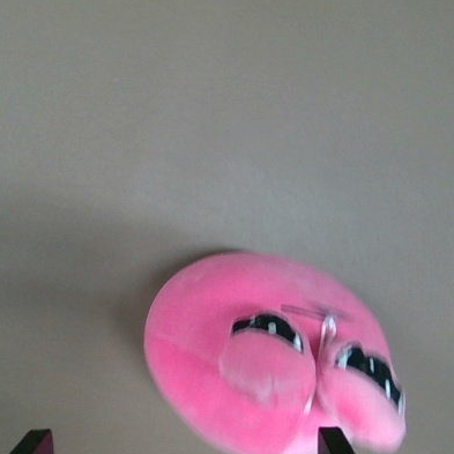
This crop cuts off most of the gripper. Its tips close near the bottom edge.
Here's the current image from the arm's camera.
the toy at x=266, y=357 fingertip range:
6cm.
